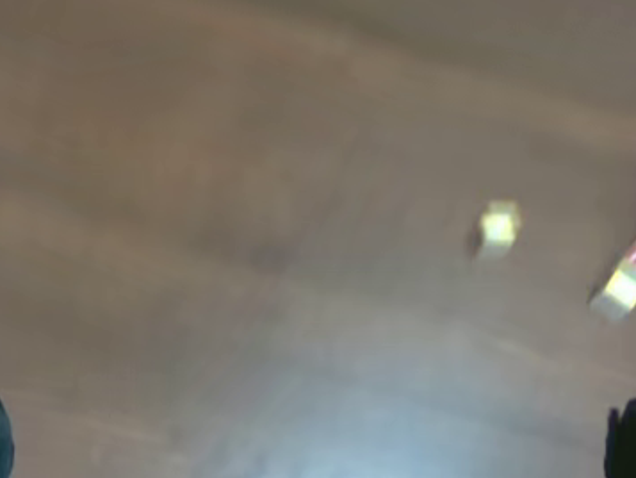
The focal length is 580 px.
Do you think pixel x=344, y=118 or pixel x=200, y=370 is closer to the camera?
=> pixel x=200, y=370
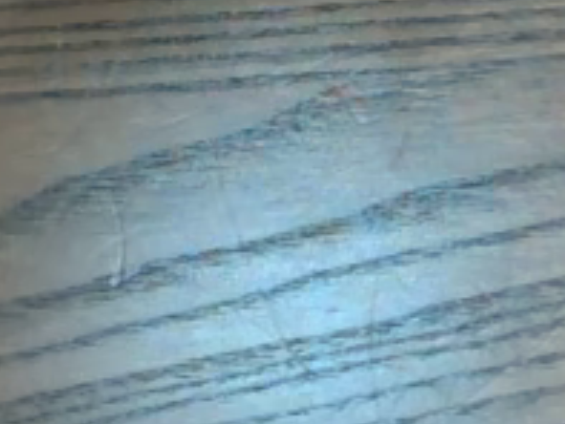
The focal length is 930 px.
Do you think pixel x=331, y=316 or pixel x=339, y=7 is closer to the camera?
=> pixel x=339, y=7
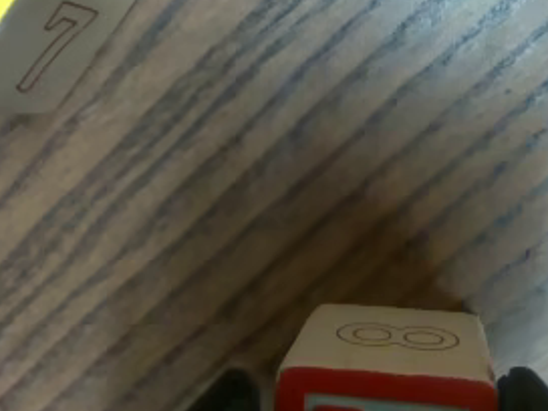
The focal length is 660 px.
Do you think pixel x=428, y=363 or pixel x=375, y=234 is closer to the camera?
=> pixel x=428, y=363
